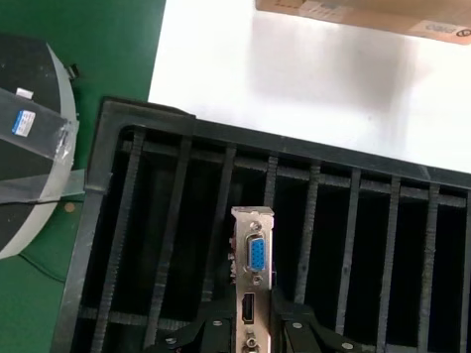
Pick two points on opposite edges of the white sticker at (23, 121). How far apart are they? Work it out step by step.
True size ~ 5.5 cm
Edges: (19, 135), (27, 111)
Size in pixels = sqrt((27 - 19)**2 + (135 - 111)**2) = 25 px
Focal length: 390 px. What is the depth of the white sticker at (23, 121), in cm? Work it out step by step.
Depth = focal length * true size / size in pixels = 390 * 5.5 / 25 = 85.8 cm
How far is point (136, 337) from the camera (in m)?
0.354
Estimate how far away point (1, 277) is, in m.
1.033
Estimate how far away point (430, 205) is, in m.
0.363
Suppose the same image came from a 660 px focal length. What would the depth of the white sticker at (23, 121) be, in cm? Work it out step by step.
Depth = focal length * true size / size in pixels = 660 * 5.5 / 25 = 145.2 cm
